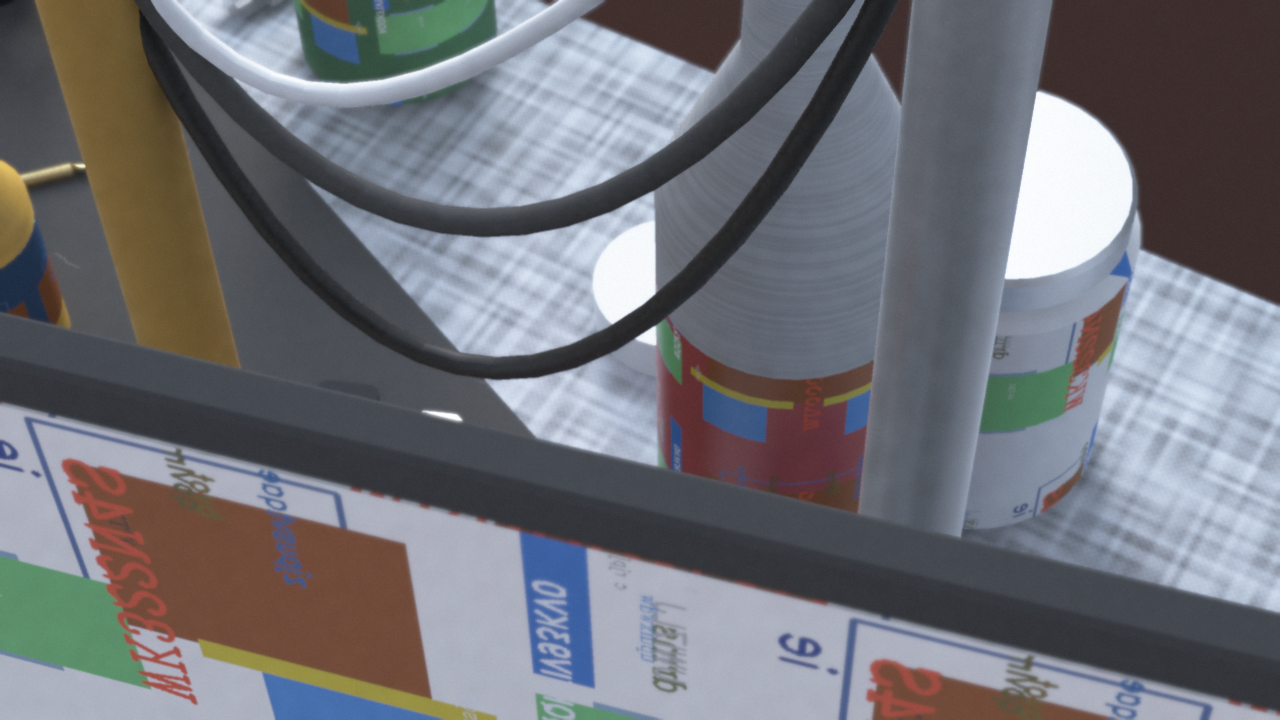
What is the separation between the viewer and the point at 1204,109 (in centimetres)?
116.2

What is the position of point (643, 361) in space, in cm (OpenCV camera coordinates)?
(0.1, 0.1, 82.4)

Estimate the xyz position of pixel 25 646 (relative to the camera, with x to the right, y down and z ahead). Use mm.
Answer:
(-92, 43, 353)

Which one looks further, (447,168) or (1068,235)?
(447,168)

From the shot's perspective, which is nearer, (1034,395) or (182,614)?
(182,614)

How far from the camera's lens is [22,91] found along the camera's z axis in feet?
3.009

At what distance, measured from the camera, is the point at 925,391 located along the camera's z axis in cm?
52.1

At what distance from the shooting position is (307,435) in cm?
28.5

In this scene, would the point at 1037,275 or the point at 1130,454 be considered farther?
the point at 1130,454

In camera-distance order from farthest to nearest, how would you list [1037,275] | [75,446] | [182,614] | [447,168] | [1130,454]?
[447,168] > [1130,454] > [1037,275] > [182,614] > [75,446]

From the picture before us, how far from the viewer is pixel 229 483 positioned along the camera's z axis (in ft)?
0.976

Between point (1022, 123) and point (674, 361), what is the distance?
22.0 cm

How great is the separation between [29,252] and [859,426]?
302mm

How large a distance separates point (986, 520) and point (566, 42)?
274 millimetres

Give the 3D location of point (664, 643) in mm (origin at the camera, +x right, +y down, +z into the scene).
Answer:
(3, 36, 297)

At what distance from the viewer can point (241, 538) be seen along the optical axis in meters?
0.308

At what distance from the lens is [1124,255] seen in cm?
71.2

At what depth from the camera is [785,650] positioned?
11.42 inches

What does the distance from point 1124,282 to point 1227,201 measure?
51.5 centimetres

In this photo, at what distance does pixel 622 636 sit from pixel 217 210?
0.607 meters

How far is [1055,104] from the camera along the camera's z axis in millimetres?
728

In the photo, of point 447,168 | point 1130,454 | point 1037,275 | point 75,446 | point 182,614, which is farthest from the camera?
point 447,168
